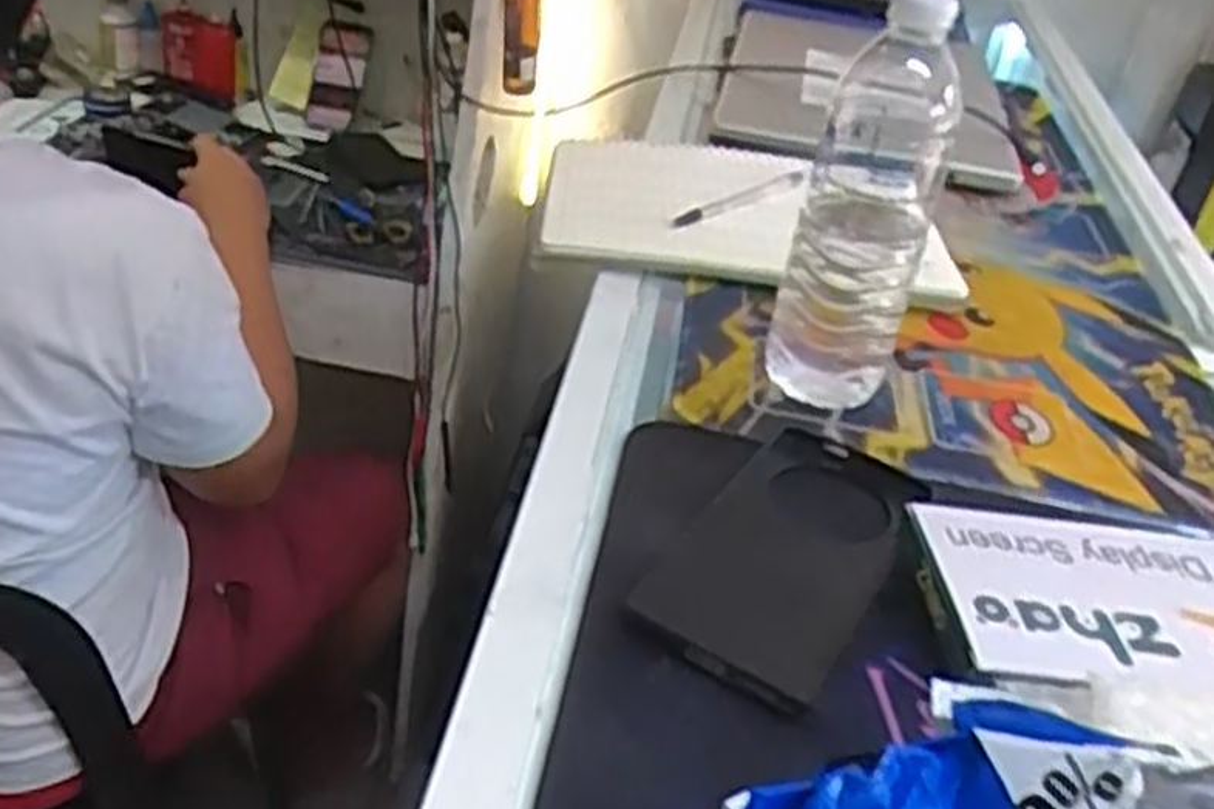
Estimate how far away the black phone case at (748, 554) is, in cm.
51.3
